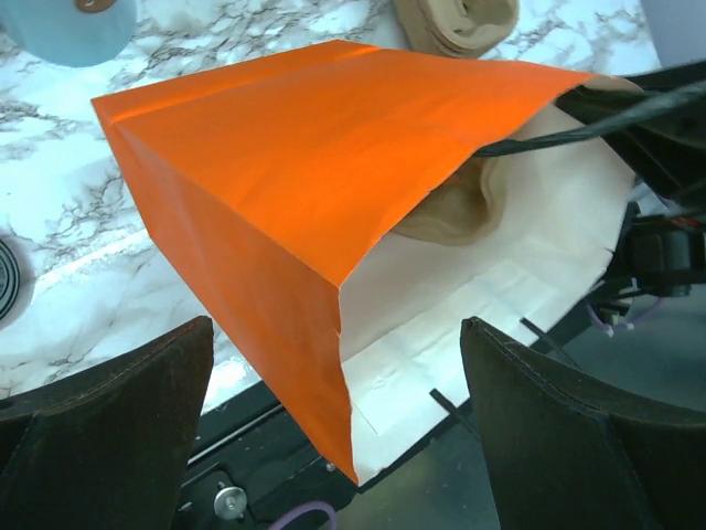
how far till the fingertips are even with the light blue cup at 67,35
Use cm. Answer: 25.6 centimeters
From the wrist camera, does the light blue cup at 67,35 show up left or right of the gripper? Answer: left
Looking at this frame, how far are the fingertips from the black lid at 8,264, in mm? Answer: 329 millimeters
